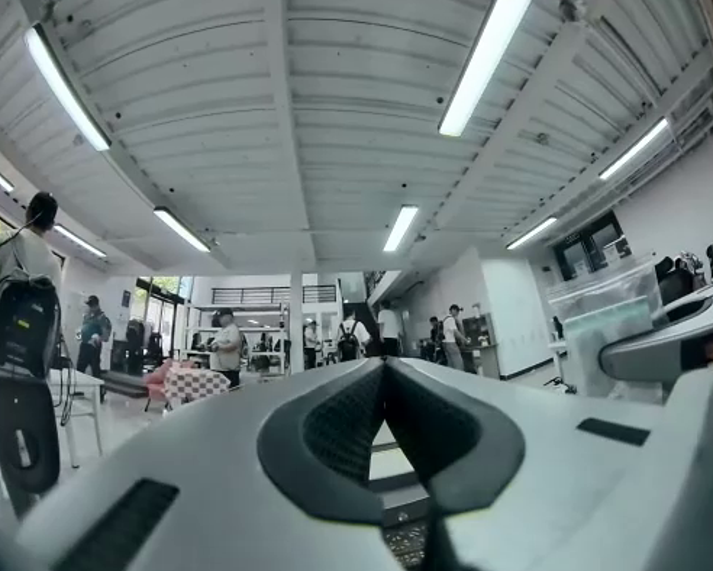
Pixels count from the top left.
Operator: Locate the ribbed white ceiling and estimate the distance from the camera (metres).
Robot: (x=283, y=61), 0.93 m
